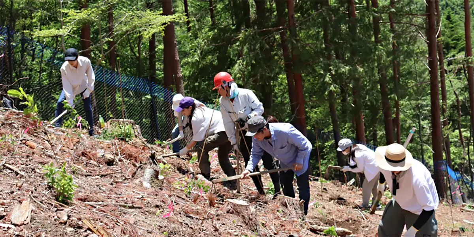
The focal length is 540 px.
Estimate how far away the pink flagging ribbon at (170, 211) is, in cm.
645.3
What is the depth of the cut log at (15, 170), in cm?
664.8
